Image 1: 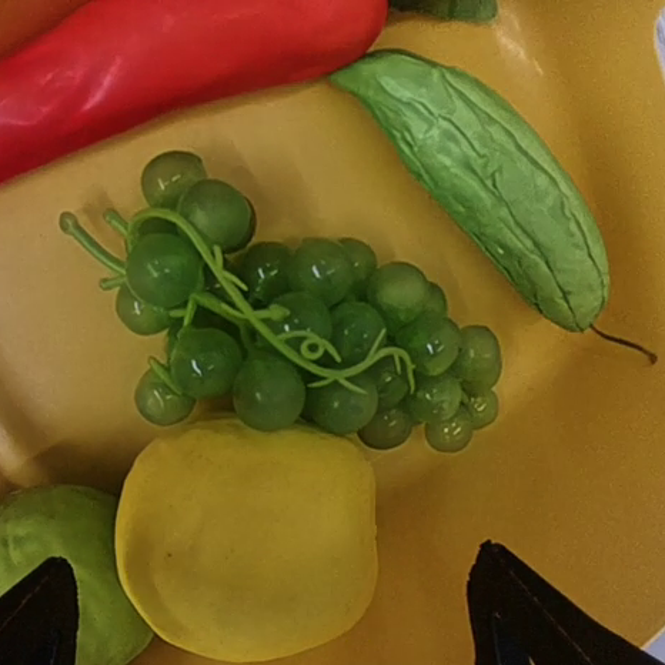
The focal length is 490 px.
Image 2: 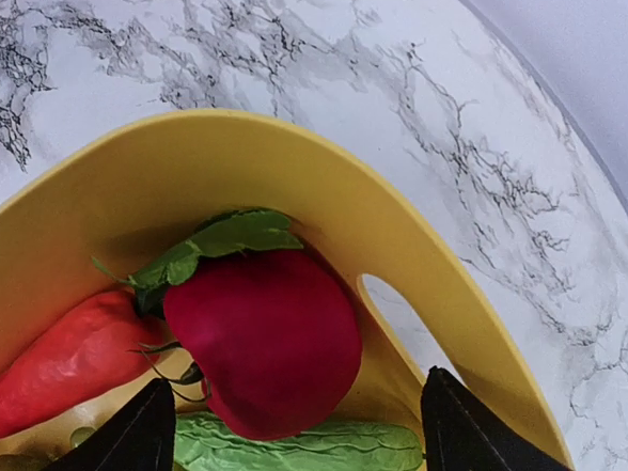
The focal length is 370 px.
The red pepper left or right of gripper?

left

